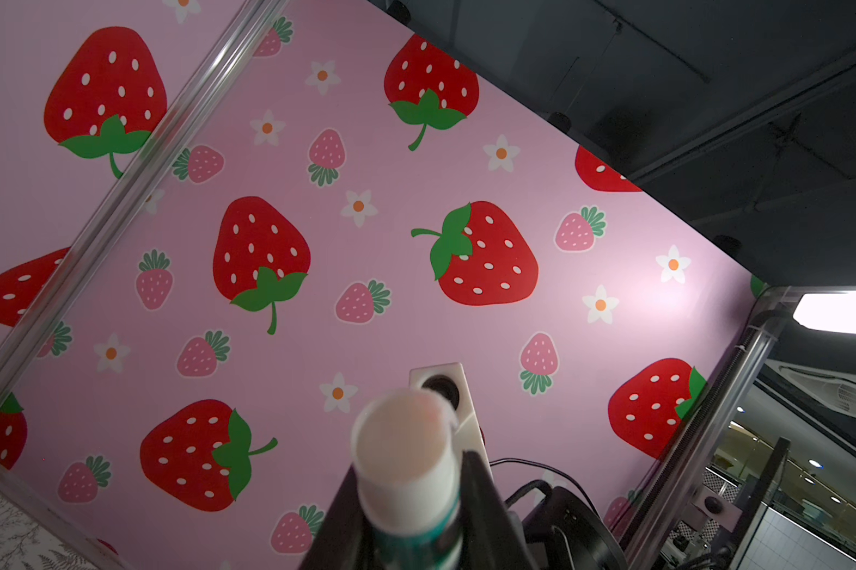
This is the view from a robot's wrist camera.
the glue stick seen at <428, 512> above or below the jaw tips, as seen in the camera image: below
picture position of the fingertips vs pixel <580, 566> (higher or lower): higher
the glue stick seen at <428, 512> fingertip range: 3.4 cm
